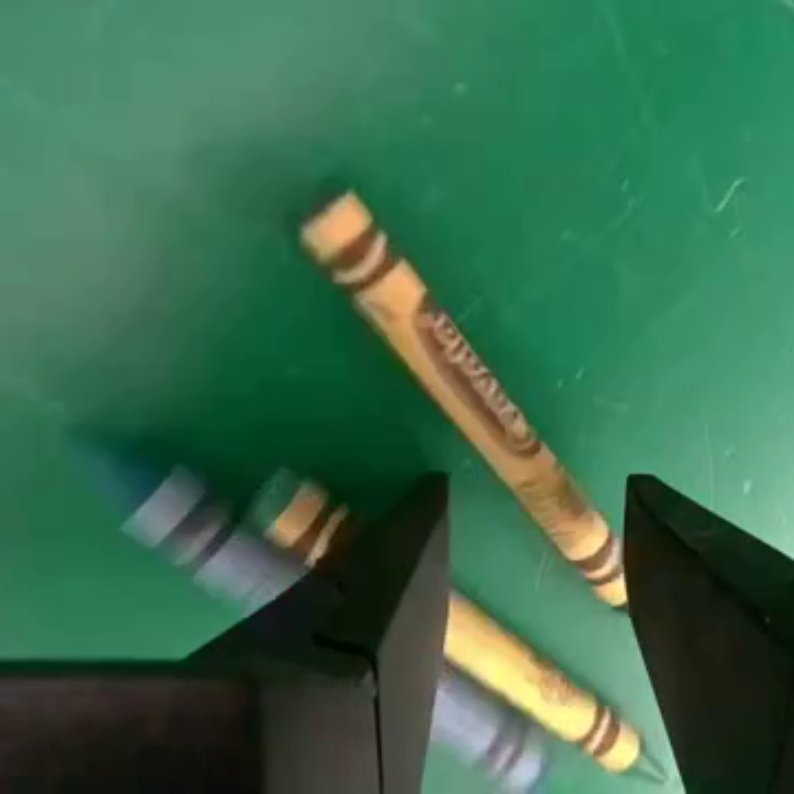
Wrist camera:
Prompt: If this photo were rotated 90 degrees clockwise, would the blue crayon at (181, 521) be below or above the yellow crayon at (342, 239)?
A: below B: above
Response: B

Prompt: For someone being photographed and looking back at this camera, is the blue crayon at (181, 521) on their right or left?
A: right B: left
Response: A

